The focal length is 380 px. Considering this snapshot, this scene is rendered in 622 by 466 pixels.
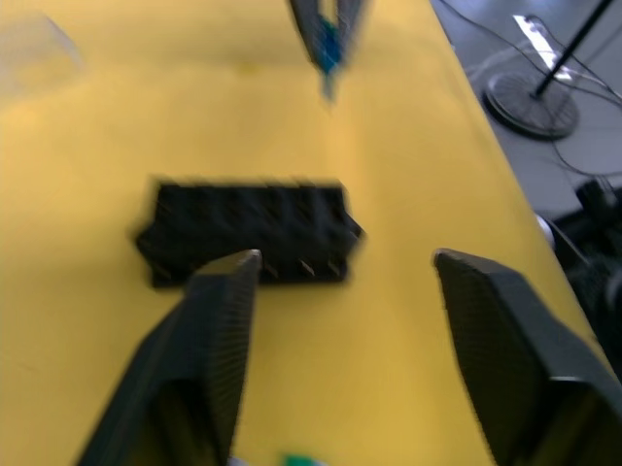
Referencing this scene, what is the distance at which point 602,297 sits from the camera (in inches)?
11.76

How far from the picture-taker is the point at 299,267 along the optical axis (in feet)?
0.567

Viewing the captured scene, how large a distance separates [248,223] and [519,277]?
0.115 meters

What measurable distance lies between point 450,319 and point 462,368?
0.012 meters

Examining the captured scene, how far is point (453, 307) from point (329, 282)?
9.6cm

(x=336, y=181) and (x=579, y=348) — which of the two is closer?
(x=579, y=348)

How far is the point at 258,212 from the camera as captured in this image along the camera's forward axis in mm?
169

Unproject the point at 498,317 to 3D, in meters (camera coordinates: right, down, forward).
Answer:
(0.033, 0.015, 0.067)

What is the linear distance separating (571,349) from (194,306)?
61 millimetres

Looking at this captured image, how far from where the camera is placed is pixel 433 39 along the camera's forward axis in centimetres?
31.8

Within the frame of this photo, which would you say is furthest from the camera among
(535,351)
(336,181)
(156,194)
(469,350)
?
(336,181)

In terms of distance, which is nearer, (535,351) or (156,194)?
(535,351)

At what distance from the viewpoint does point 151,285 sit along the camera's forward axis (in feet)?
0.554

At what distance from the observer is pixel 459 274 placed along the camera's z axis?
3.34 inches

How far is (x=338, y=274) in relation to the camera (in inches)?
6.93

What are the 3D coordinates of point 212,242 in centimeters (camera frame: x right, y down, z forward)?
(-4.1, 0.5, 16.1)

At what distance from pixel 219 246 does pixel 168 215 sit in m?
0.026

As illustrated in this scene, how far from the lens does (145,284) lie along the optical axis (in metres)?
0.172

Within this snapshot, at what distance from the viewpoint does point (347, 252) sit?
6.79 inches

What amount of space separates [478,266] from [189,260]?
0.392 feet

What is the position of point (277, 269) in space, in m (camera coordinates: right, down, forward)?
(-0.015, 0.017, 0.172)

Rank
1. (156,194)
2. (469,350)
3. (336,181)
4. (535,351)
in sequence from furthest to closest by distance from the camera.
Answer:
1. (336,181)
2. (156,194)
3. (469,350)
4. (535,351)
